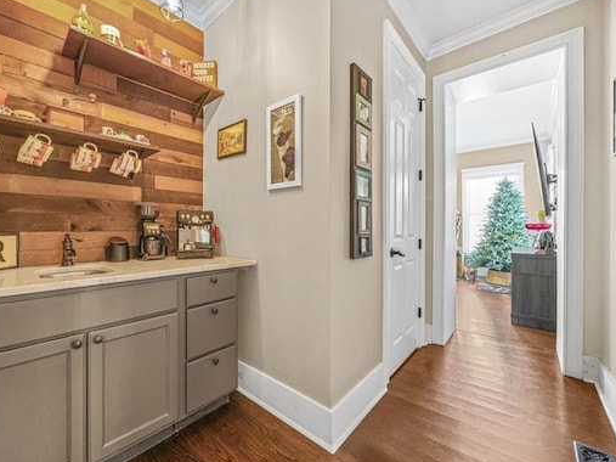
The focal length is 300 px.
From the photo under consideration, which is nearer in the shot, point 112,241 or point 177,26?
point 112,241

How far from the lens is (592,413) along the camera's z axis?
198cm

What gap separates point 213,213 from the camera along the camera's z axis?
2.16m

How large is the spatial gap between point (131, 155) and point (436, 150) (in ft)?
8.34

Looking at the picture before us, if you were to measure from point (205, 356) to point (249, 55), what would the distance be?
1.92m

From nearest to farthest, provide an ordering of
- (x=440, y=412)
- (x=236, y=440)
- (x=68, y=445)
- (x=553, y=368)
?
1. (x=68, y=445)
2. (x=236, y=440)
3. (x=440, y=412)
4. (x=553, y=368)

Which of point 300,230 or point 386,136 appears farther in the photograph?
point 386,136

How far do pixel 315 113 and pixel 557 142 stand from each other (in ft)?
12.6

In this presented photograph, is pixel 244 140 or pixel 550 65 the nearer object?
pixel 244 140

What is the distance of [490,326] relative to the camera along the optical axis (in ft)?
11.9

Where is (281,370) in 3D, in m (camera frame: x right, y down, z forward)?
(-0.17, 0.82, 1.79)

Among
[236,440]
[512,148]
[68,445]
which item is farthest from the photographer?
[512,148]

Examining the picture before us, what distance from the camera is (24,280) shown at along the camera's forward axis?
111 centimetres

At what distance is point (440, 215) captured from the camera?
9.65ft

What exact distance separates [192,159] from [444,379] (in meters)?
2.45

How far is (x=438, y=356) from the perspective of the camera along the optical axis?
272 cm

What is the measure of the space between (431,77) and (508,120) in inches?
129

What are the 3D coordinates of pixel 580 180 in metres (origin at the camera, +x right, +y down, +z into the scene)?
(1.93, -0.37, 2.41)

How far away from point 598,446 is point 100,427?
7.80 feet

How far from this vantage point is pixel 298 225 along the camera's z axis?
5.63 feet

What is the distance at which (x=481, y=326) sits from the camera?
3630mm

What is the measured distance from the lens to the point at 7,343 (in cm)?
98

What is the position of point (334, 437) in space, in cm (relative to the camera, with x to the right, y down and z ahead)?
(12, 103, 155)
